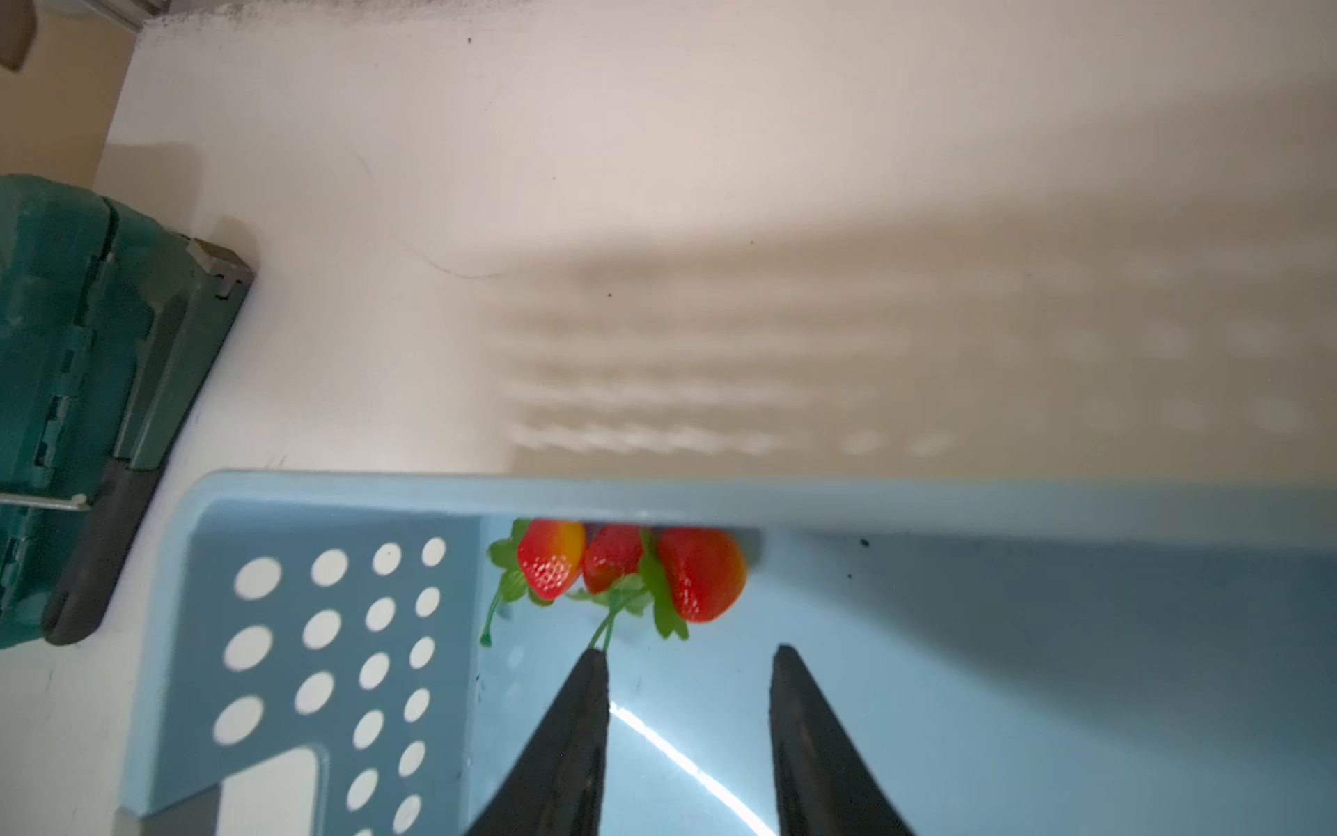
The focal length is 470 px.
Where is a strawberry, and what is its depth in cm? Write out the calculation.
Location: (702, 561)
Edge pixels: (668, 581), (745, 558)
Size in pixels = sqrt((745 - 668)**2 + (581 - 558)**2) = 80 px
Real size ~ 2.3 cm
Depth = focal length * real size / size in pixels = 470 * 2.3 / 80 = 13.5 cm
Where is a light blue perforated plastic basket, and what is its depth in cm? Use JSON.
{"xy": [1069, 654], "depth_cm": 11.1}
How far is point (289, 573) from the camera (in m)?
0.12
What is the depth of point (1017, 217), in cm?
13.0
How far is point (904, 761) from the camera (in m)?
0.12
